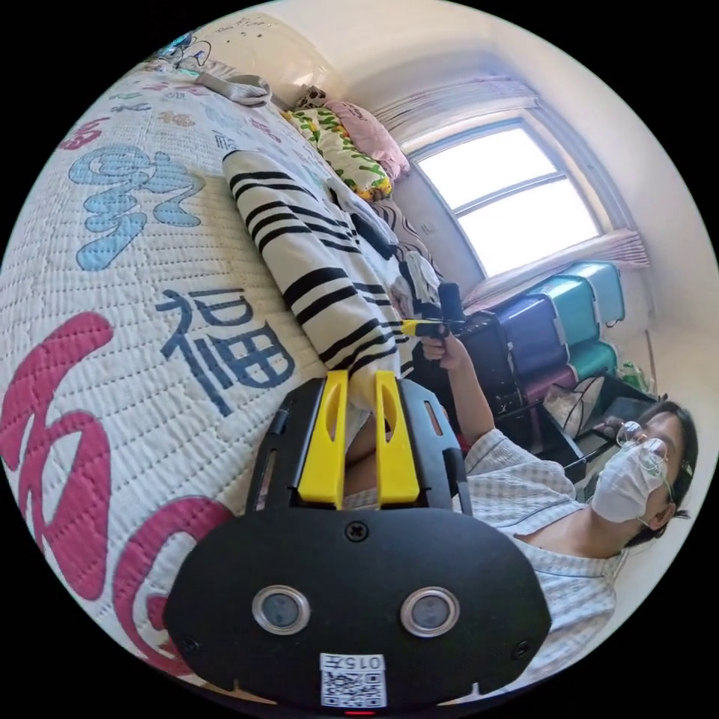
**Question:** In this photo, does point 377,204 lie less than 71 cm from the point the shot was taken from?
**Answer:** No

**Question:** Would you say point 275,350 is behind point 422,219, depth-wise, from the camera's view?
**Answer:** No

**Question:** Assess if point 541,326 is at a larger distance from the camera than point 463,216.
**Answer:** No

